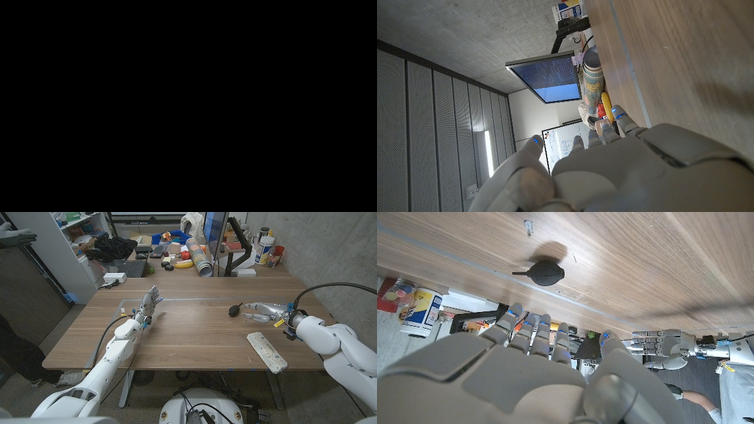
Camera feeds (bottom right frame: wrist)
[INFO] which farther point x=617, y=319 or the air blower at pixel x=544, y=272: point x=617, y=319
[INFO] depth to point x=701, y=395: 1.202 m
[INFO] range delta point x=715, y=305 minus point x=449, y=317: -0.793 m
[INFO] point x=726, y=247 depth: 0.239 m
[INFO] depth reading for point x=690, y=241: 0.239 m
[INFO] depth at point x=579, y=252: 0.302 m
